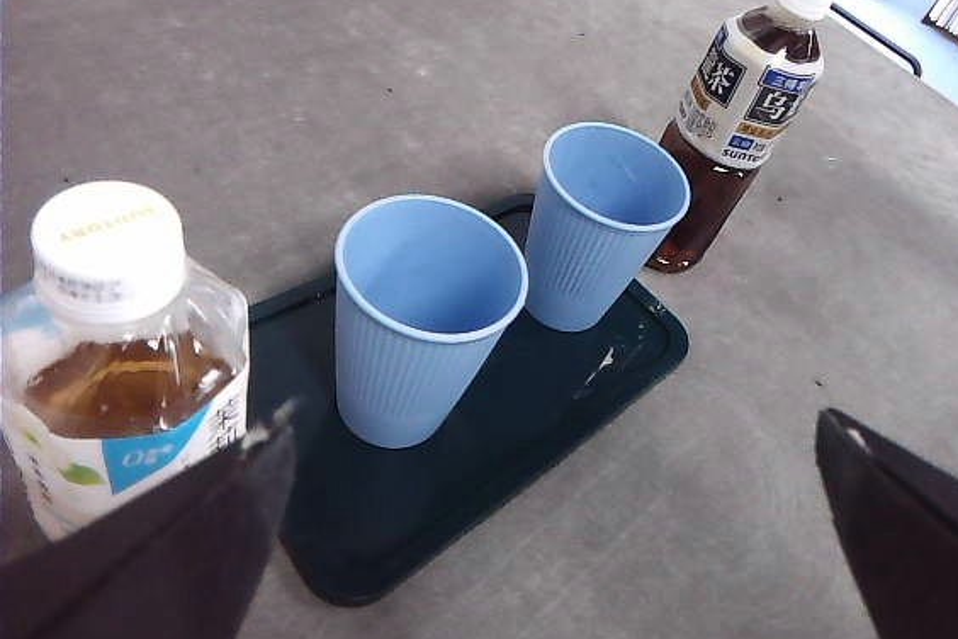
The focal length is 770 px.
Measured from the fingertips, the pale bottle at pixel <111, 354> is 12.4cm away.
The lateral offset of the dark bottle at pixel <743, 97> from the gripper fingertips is 10.6cm to the right.
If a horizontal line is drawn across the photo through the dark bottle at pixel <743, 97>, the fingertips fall below it.
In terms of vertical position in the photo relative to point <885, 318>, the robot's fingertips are further down.
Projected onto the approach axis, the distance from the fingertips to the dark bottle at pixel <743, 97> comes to 34.0cm.
